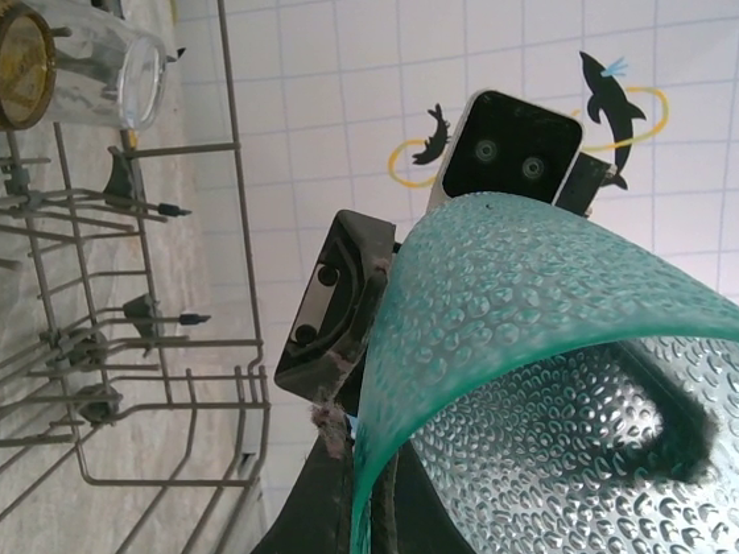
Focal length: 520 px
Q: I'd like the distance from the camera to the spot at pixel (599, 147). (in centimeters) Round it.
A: Depth: 70 cm.
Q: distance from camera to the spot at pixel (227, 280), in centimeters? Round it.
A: It's about 78 cm away.
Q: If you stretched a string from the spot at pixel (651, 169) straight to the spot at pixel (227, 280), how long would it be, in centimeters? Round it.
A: It's about 62 cm.
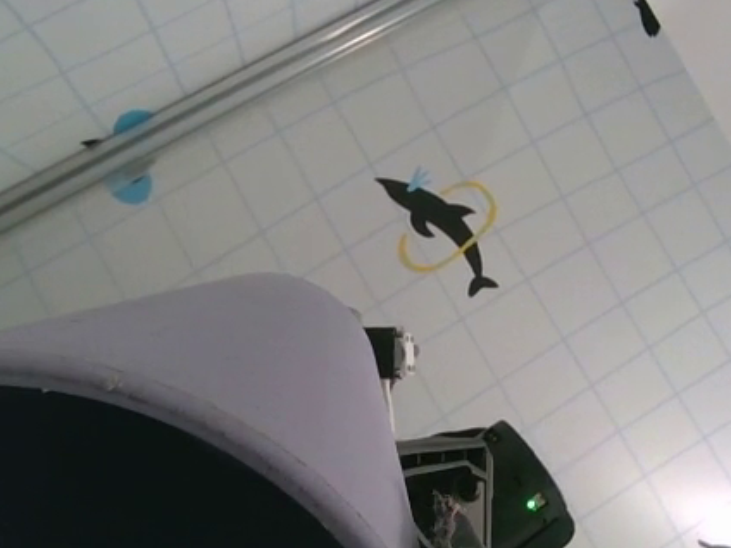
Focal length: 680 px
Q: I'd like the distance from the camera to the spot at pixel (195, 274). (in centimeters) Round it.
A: Depth: 78 cm.
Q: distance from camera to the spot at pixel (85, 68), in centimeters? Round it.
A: It's about 63 cm away.
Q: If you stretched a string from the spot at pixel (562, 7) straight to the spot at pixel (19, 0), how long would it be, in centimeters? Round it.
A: It's about 62 cm.
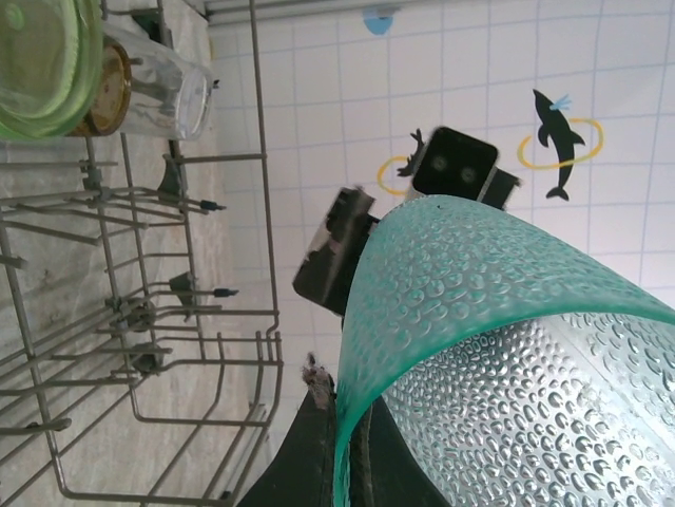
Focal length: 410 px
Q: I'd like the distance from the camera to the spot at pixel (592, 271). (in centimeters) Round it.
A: Depth: 8 cm.
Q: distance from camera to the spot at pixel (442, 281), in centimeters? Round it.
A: It's about 9 cm away.
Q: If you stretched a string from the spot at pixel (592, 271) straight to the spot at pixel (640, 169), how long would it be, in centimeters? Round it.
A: It's about 76 cm.
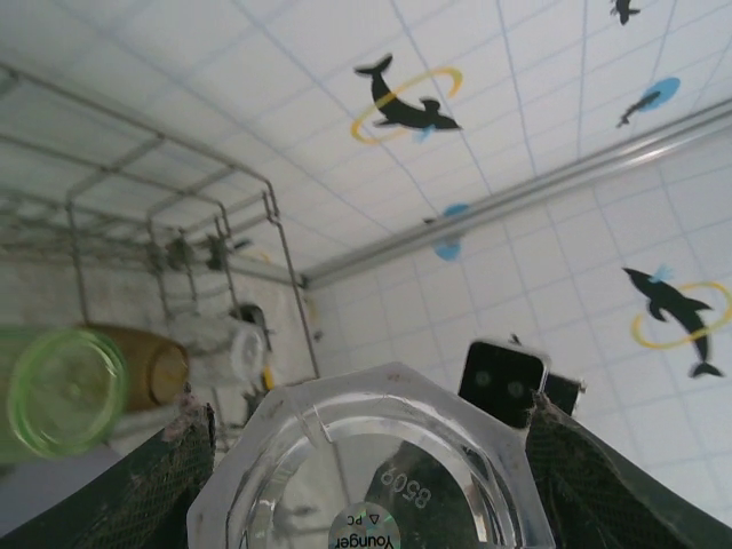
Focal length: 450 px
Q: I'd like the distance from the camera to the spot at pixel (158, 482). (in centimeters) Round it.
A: Depth: 7 cm.
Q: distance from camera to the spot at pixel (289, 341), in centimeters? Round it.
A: It's about 73 cm away.
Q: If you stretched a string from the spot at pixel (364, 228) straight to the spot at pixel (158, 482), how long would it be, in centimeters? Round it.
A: It's about 69 cm.
